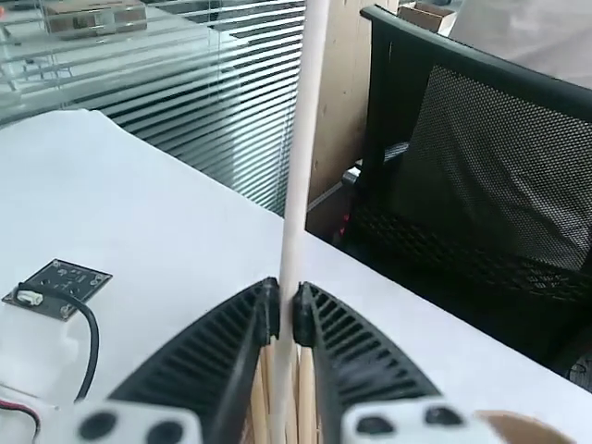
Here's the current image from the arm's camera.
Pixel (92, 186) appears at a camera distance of 19.9 inches.
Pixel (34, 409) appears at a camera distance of 12.2 inches.
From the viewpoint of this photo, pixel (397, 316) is 15.8 inches away.
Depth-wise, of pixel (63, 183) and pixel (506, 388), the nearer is pixel (506, 388).
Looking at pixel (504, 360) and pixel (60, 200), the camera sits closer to pixel (504, 360).
